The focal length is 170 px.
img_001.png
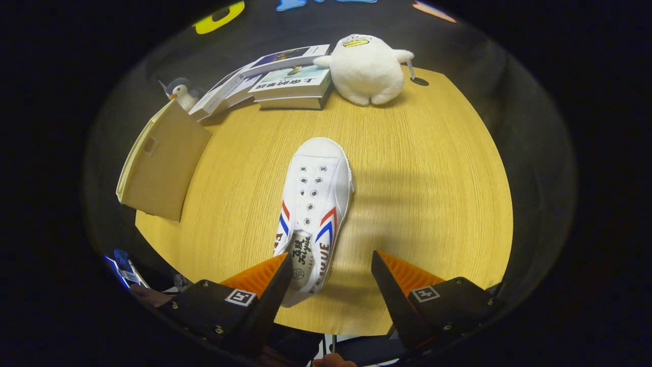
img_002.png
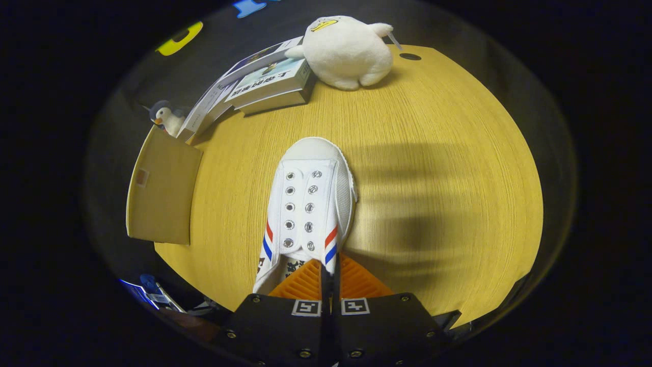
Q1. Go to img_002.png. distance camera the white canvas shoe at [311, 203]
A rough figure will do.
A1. 14cm.

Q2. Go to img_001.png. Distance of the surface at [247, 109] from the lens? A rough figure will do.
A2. It's 36cm away.

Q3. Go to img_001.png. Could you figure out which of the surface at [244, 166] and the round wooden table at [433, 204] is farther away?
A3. The surface at [244, 166] is further away.

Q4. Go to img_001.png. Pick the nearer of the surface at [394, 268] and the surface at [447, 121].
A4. It looks like the surface at [394, 268] is nearer.

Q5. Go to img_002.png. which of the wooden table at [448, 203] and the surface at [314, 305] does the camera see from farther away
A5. The wooden table at [448, 203], I'd say.

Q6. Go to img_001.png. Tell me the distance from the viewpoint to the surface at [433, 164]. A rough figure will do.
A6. Looks like 23cm.

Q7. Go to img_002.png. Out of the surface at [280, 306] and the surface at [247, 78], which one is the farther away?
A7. Farther: the surface at [247, 78]

